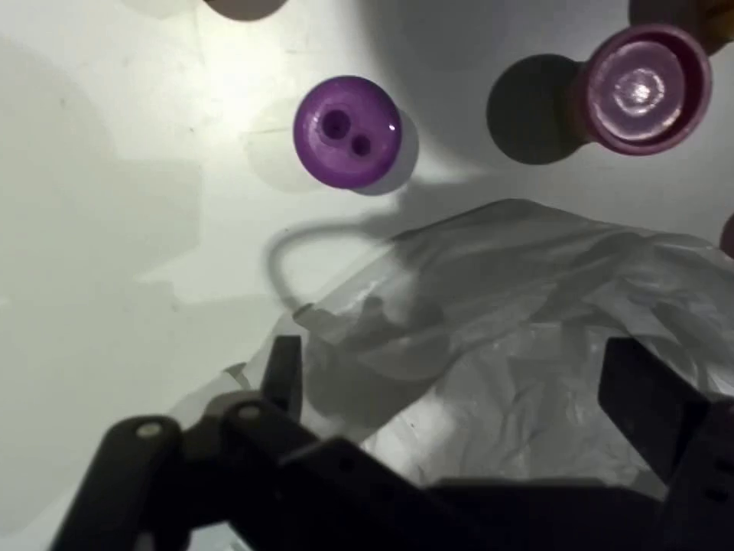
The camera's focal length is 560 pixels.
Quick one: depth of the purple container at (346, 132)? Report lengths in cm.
22.8 centimeters
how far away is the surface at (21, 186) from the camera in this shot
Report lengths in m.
0.288 meters
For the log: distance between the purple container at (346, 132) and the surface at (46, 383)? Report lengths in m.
0.227 meters
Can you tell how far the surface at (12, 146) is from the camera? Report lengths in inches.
11.2 inches
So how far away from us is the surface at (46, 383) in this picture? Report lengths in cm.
31.2 centimeters
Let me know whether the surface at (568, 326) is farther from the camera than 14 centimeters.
Yes
